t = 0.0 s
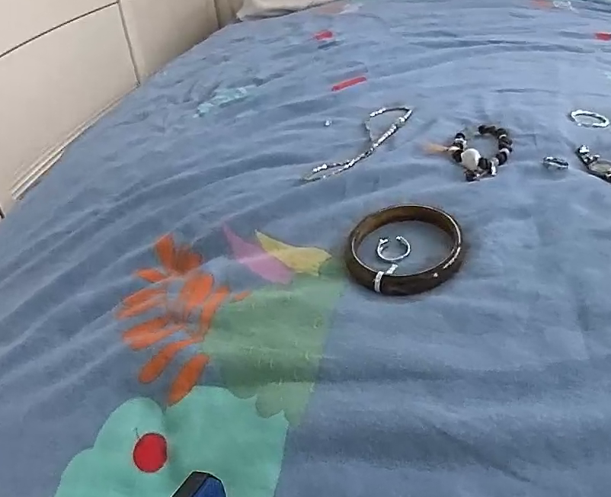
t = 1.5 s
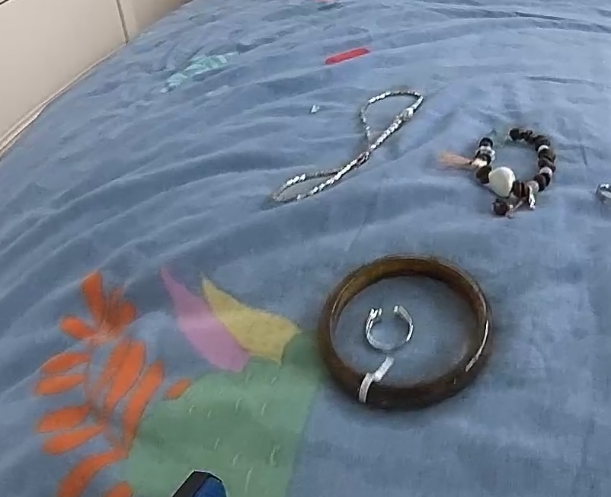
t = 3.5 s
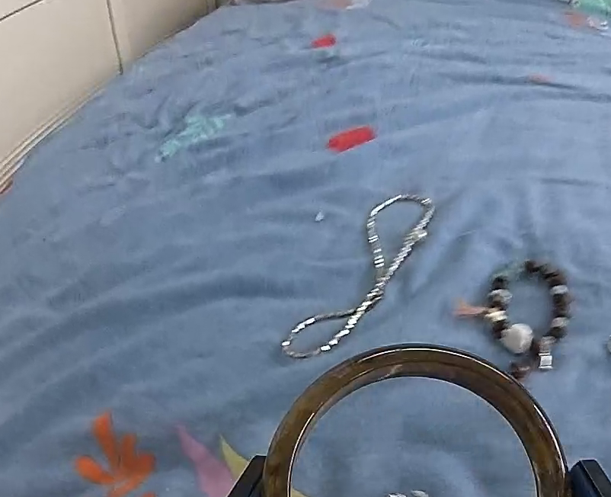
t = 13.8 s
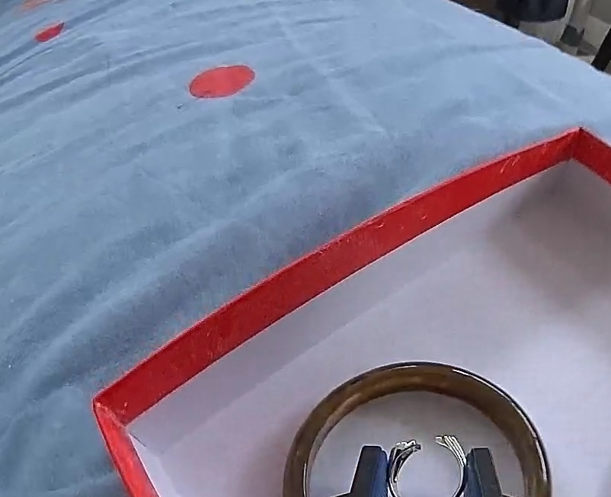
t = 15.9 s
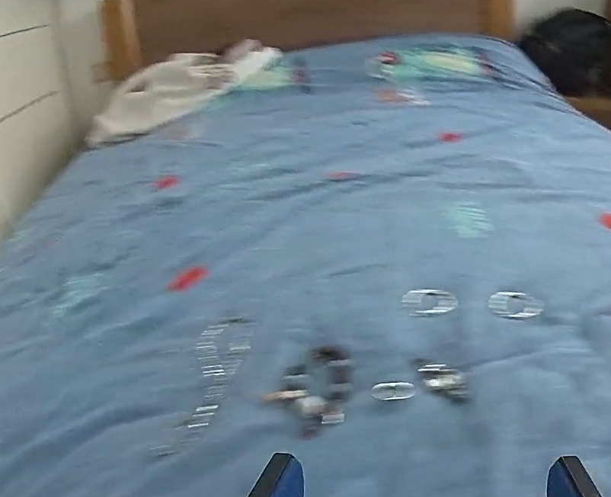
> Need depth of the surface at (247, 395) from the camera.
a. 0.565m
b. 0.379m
b
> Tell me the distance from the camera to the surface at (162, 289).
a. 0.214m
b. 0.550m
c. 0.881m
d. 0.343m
b
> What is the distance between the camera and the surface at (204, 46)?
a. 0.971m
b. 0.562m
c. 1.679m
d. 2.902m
c
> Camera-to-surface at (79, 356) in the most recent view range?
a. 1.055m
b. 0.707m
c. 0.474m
c
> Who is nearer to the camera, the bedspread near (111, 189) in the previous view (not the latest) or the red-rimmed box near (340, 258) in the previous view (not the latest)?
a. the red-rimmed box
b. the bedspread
a
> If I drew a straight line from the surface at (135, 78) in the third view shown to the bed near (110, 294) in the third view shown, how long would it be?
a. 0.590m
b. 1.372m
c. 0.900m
a
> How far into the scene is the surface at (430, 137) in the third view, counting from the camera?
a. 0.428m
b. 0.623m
a
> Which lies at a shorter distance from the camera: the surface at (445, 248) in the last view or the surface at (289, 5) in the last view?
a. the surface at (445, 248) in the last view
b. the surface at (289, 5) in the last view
a
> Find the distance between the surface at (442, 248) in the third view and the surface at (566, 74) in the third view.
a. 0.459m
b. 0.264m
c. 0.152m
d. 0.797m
a
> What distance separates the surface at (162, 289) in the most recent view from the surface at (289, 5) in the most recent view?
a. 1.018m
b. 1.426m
b
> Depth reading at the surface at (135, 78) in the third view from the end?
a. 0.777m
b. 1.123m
a
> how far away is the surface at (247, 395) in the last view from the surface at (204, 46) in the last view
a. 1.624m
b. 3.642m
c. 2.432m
a
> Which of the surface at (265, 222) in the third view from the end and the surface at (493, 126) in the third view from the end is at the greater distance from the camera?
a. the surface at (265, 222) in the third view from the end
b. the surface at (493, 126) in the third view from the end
b
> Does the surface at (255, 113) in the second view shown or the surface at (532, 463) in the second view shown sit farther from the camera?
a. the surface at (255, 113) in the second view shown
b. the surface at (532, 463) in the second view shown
a
